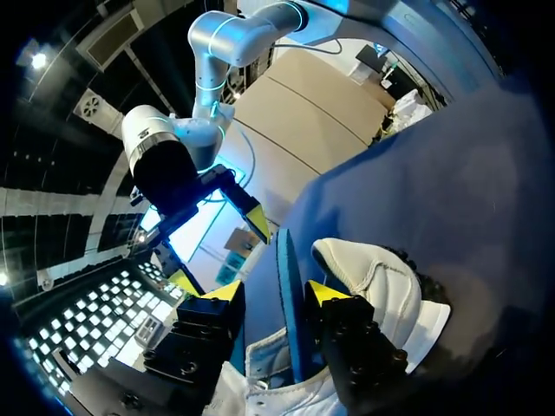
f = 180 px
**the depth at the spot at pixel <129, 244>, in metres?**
Approximately 6.348 m.

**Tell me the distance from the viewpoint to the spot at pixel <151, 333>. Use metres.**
It's about 1.890 m away.

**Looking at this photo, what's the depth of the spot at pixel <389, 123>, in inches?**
80.0 in.

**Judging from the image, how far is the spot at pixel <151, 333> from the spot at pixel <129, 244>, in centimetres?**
About 654.0 cm, straight-line.

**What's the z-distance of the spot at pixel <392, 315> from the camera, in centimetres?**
Roughly 8.2 cm from the viewpoint.

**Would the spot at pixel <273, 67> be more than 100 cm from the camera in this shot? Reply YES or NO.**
YES

